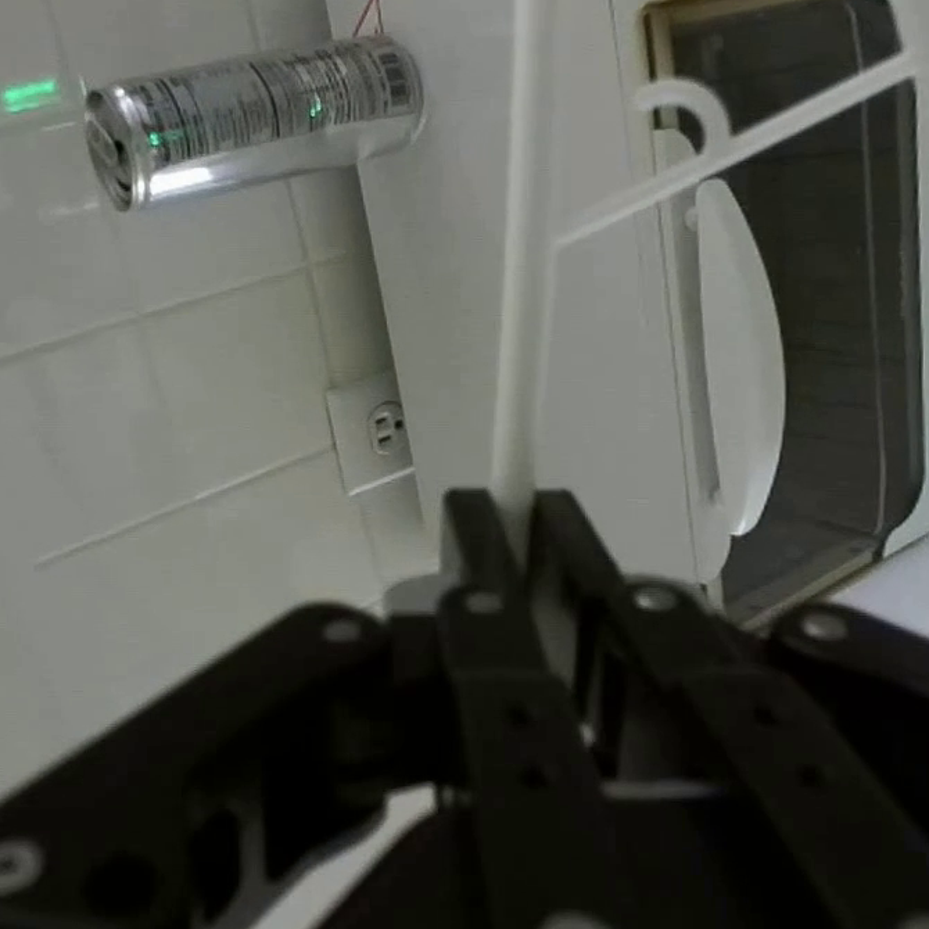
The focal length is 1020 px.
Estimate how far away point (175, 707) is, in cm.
10.5
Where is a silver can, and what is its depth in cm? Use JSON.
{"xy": [225, 125], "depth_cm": 45.4}
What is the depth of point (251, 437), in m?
0.613
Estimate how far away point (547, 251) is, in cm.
15.0
